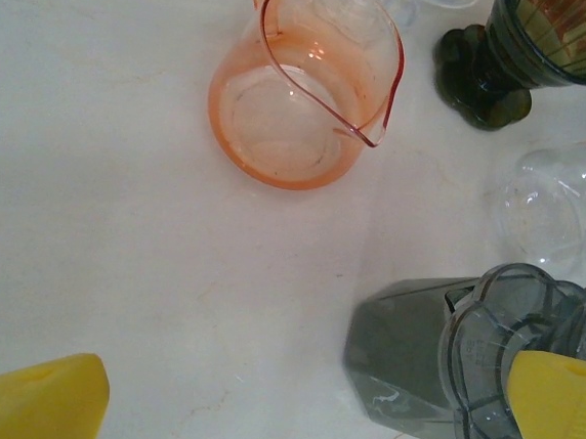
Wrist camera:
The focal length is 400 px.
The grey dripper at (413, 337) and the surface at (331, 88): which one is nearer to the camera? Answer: The grey dripper at (413, 337)
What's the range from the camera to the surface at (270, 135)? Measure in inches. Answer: 10.4 inches
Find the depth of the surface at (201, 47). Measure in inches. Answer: 10.4 inches
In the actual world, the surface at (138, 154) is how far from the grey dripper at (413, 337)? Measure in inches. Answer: 7.0 inches
